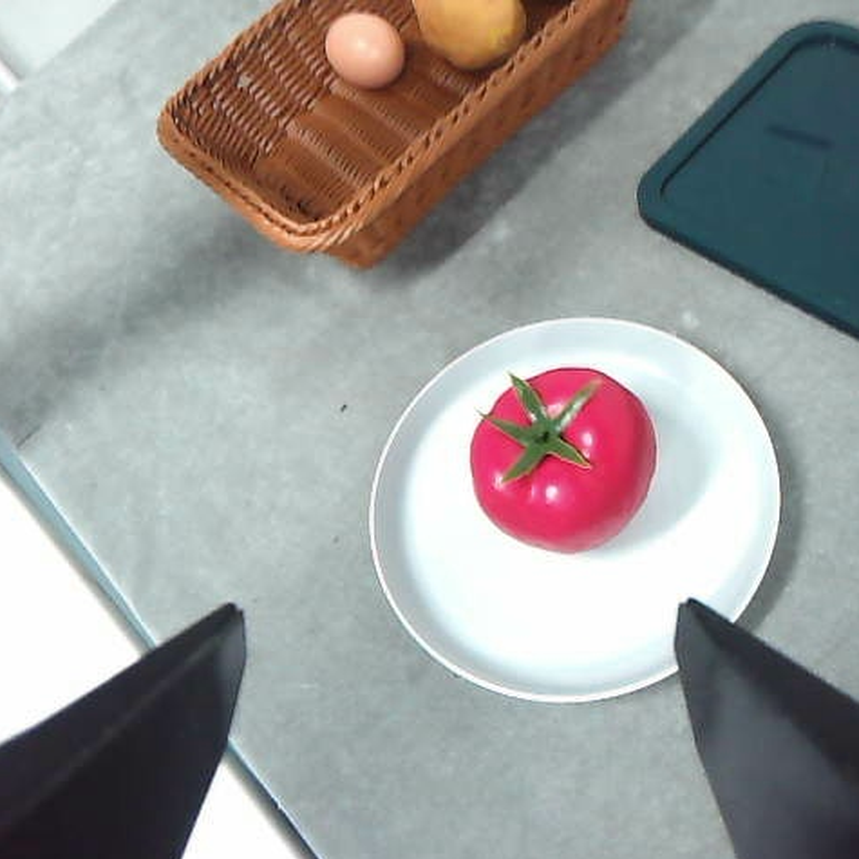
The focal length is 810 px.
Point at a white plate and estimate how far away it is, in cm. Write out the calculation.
Position in the image: (530, 623)
Edges: (419, 640), (728, 373)
Size in the image = sqrt((728 - 419)^2 + (640 - 373)^2) = 408 px
Real size ≈ 18.6 cm
Distance from the camera = focal length * real size / size in the image = 810 * 18.6 / 408 = 36.9 cm
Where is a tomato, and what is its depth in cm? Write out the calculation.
Position in the image: (563, 453)
Edges: (511, 534), (615, 381)
Size in the image = sqrt((615 - 511)^2 + (534 - 381)^2) = 185 px
Real size ≈ 7.7 cm
Distance from the camera = focal length * real size / size in the image = 810 * 7.7 / 185 = 33.7 cm
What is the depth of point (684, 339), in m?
0.409
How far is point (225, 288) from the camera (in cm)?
52.2
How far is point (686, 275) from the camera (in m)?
0.425
